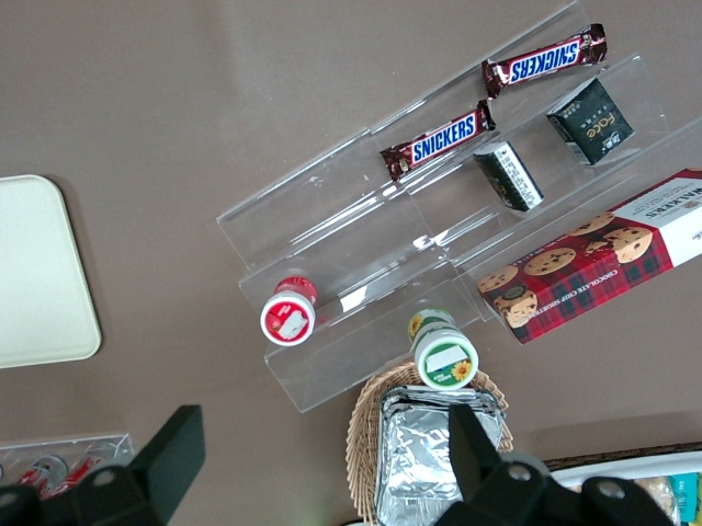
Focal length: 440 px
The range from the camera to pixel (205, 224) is 56.4 cm.
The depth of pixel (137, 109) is 53.0 cm.
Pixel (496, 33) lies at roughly 52.2 cm from the camera.
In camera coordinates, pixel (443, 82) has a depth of 53.0 cm.
